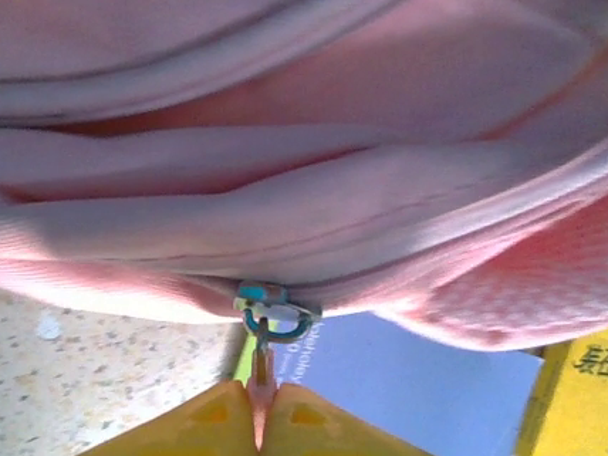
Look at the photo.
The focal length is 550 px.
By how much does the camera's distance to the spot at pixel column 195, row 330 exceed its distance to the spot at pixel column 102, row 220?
9.1 centimetres
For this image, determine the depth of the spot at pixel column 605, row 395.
28.8 centimetres
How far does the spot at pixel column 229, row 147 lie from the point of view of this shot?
11.8 centimetres
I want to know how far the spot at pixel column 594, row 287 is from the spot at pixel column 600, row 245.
0.9 centimetres
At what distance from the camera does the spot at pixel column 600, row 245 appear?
11.7 centimetres
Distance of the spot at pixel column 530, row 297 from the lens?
11.9 centimetres
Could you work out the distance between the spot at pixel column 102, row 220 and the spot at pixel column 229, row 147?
3.1 centimetres
